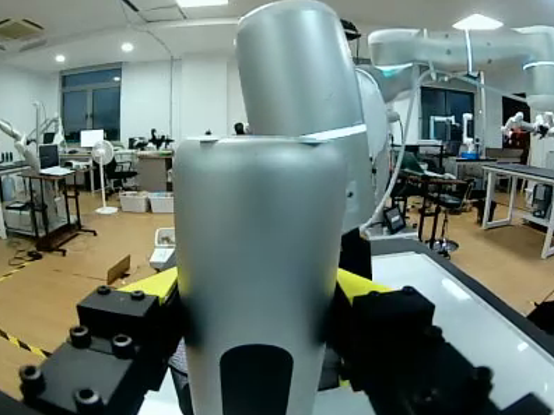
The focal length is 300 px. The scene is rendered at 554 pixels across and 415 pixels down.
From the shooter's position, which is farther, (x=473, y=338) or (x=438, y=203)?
(x=438, y=203)

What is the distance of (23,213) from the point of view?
7.050 ft

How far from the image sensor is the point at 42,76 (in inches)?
160.15

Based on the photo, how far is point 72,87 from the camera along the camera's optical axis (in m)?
4.64

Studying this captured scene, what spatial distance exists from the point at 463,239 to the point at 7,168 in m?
5.09

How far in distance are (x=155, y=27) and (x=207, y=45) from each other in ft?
3.82

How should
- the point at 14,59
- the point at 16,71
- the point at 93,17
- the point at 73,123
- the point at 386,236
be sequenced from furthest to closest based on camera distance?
1. the point at 73,123
2. the point at 16,71
3. the point at 14,59
4. the point at 93,17
5. the point at 386,236

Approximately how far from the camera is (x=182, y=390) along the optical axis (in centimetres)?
24.3

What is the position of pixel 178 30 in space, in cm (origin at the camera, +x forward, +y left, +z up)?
(337.1, 135.3, 241.6)

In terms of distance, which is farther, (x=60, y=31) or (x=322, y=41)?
(x=60, y=31)

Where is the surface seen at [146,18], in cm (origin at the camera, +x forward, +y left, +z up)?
(300.4, 170.8, 242.1)

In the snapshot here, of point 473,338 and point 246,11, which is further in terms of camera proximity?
point 246,11

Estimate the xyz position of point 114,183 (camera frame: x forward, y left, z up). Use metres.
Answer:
(4.618, 2.844, 0.343)

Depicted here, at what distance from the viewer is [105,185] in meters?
4.58

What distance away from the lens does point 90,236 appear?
2.64 m

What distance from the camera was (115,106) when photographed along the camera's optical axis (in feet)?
15.78

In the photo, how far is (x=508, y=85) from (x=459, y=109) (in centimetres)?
140.1

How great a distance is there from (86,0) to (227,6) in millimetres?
1723

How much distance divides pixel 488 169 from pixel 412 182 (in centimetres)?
121.3

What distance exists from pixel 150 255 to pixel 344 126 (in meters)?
2.56

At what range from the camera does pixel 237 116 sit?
4859mm

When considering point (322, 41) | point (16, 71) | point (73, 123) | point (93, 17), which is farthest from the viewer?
point (73, 123)

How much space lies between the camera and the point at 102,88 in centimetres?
470.0
